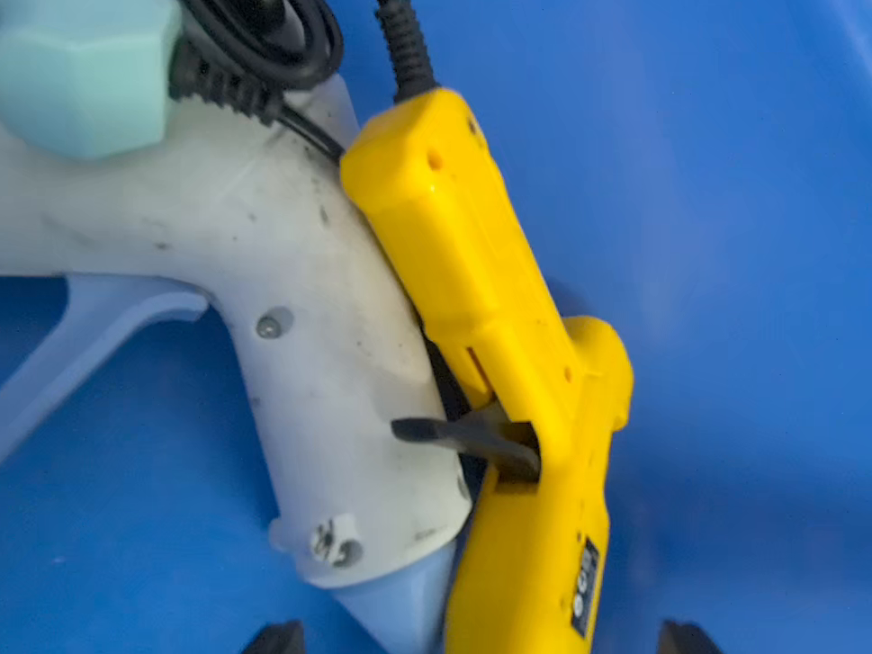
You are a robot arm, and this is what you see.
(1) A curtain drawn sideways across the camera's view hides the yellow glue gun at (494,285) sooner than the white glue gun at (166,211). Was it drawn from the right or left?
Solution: Right.
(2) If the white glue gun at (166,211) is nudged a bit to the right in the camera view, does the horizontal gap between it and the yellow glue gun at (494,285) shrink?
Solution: Yes.
